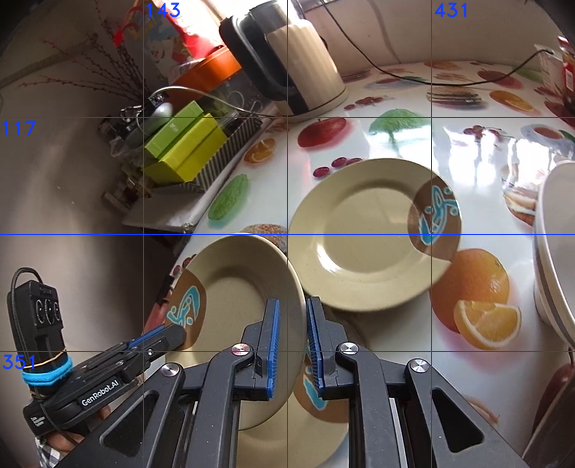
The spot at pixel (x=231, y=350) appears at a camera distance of 3.0 in.
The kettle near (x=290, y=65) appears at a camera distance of 11.9 in.
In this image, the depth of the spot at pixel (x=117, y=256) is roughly 32.6 in.
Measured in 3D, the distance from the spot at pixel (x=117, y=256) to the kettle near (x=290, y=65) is 39.6 in.
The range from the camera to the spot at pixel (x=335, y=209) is 8.4 in.
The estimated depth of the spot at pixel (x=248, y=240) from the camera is 6.5 in.
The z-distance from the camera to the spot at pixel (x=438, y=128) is 8.4 in.
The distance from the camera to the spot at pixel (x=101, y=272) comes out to 30.1 in.
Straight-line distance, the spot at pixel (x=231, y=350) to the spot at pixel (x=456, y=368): 5.3 in.
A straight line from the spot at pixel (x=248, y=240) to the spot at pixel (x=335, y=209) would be 3.6 in long.
